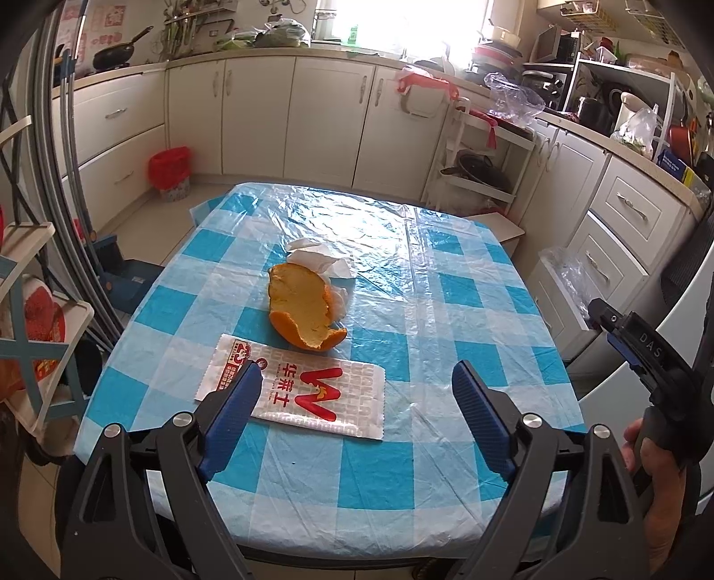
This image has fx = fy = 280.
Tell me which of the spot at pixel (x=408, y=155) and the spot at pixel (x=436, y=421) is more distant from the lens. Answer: The spot at pixel (x=408, y=155)
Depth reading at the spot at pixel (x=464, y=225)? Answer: 0.478 m
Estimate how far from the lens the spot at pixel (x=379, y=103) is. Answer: 1.038 m
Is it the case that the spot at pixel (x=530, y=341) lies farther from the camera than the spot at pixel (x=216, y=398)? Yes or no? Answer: Yes
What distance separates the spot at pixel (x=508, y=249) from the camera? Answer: 1.012 m
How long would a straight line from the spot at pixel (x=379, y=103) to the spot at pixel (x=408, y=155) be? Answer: 0.291 m
